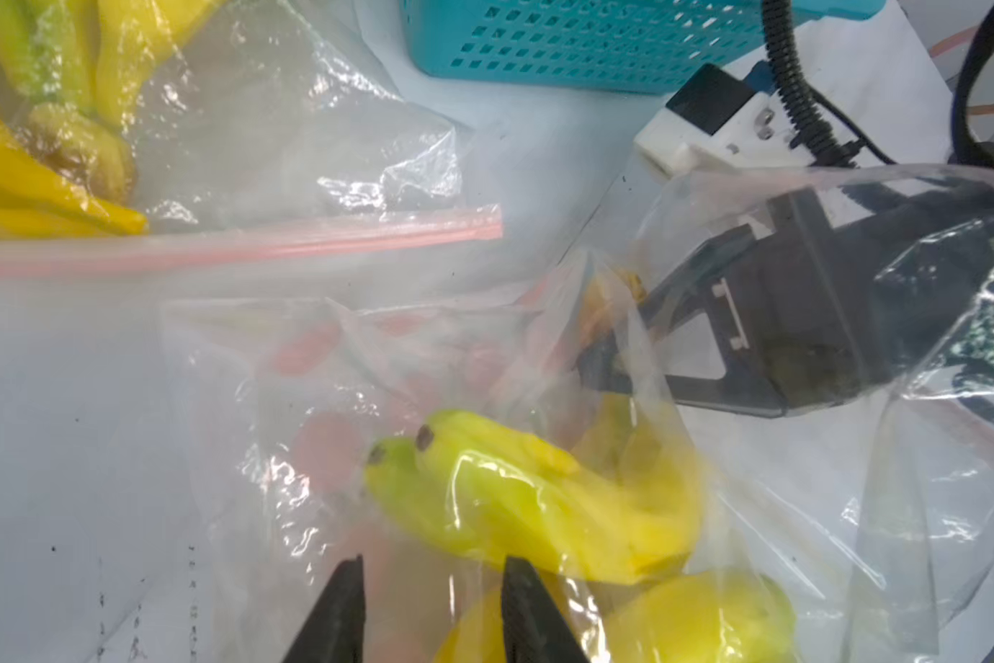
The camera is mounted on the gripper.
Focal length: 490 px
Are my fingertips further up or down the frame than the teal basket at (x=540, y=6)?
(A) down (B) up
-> A
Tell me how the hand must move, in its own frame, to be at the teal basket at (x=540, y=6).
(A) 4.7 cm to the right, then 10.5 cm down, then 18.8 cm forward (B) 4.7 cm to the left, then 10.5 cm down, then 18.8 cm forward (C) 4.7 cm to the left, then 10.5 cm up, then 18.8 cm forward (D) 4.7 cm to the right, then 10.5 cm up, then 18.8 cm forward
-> D
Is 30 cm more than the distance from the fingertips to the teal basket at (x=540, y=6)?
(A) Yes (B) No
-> A
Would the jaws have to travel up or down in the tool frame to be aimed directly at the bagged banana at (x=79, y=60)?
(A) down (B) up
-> B
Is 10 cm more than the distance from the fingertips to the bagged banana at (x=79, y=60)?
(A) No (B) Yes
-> A
